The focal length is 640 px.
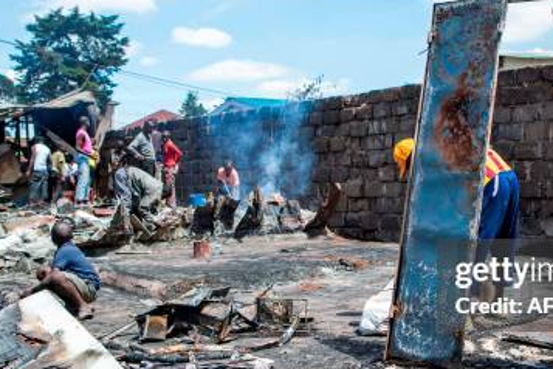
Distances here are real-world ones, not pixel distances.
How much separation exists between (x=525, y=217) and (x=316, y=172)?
503 centimetres

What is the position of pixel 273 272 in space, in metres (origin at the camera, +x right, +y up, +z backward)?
(-0.03, -1.07, -7.82)

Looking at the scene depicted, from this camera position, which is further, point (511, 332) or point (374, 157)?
point (374, 157)

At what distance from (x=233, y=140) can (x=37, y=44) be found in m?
34.0

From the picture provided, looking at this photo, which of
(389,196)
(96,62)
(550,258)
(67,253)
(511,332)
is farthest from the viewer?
(96,62)

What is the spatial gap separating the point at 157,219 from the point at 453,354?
8.36 m

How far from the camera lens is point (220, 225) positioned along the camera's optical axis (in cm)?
1162

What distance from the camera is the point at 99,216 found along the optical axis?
1274cm

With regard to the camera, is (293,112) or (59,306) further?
(293,112)

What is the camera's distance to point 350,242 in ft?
34.8

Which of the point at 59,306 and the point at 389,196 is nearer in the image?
the point at 59,306

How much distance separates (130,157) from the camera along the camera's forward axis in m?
11.6

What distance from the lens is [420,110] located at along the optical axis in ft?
12.2

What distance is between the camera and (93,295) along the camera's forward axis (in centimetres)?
605

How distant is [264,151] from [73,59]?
33.7 m

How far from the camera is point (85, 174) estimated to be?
49.9 ft

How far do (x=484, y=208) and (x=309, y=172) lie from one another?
8.46m

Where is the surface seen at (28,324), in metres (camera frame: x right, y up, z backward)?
(-1.57, -0.90, -4.29)

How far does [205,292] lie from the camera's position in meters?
5.24

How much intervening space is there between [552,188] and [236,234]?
5.45 m

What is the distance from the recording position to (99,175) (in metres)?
17.7

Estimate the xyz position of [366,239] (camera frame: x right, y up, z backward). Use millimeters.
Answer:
(1588, -970, -11108)

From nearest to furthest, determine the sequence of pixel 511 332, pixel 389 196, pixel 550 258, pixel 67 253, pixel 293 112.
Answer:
pixel 511 332, pixel 67 253, pixel 550 258, pixel 389 196, pixel 293 112
